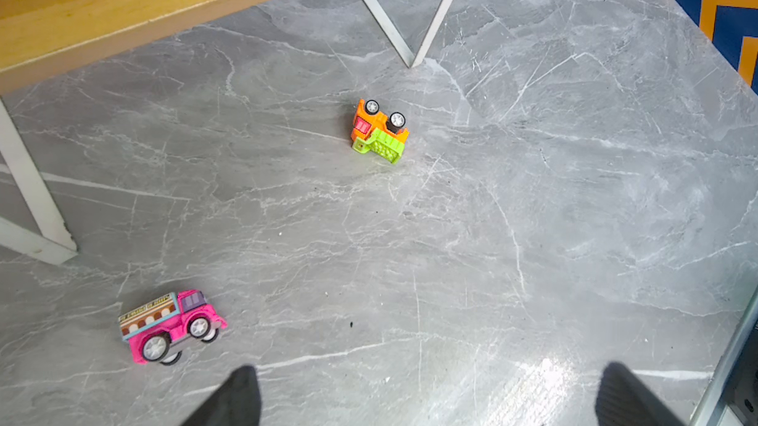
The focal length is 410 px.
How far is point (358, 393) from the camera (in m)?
0.28
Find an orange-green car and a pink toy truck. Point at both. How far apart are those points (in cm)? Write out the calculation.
Orange-green car: at (380, 134), depth ≈ 32.6 cm
Pink toy truck: at (170, 319), depth ≈ 24.2 cm
Gap across the image ≈ 15.3 cm
Depth gap = 32.6 - 24.2 = 8.4 cm
Straight-line distance = √(gap across the image² + depth gap²) = √(15.3² + 8.4²) = 17.5 cm
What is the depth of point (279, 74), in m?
0.34
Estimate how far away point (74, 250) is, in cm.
25.5
